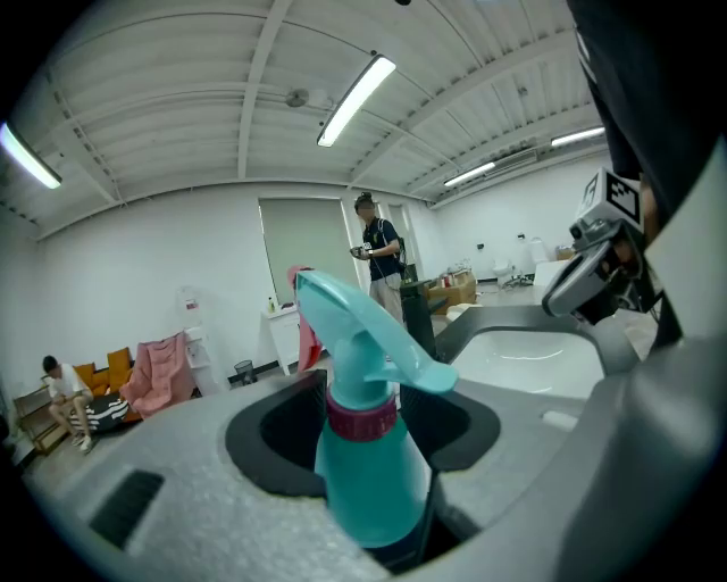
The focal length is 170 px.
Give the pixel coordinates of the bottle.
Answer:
[370,455]

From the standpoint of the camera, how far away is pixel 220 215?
189.1cm

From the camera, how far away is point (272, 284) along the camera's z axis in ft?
7.535

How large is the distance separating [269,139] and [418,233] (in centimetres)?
391.8

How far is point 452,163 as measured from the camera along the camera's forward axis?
2.648 meters

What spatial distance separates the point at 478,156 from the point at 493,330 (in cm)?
384.9

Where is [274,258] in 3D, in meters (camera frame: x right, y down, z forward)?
(-1.348, -0.453, 2.398)

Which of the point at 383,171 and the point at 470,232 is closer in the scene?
the point at 383,171

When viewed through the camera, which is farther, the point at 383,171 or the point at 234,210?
the point at 383,171

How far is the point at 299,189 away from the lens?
8.706ft

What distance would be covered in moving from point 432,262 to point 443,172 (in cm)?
238.9

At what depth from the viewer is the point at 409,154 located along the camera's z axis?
2585 millimetres

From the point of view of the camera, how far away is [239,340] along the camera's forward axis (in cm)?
192.1

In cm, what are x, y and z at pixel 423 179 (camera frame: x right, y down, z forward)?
(139.3, -258.0, 352.1)

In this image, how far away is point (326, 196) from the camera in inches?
116.50

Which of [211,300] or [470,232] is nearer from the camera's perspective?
[211,300]

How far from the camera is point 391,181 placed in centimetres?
354.0

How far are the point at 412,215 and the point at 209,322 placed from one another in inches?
191.91
